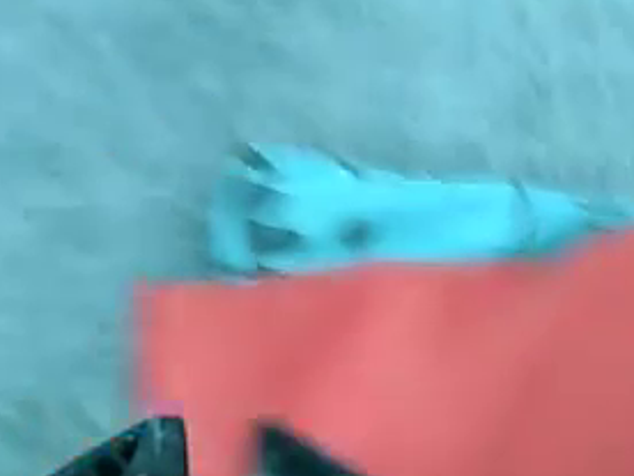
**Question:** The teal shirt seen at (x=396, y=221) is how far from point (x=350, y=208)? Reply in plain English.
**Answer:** Around 1.3 cm, point to point.

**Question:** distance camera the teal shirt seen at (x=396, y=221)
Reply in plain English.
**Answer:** 28.4 cm.

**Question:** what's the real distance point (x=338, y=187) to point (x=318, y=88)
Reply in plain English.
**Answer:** The distance is about 3.6 cm.

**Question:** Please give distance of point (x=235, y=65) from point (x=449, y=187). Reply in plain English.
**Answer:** Somewhere around 6.9 cm.

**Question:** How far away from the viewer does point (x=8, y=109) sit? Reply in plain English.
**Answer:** Point (x=8, y=109) sits about 27.1 cm away.

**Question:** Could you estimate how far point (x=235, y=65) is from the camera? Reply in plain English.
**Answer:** 29.5 cm or so.

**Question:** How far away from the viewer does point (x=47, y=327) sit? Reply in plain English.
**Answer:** Looks like 26.4 cm.

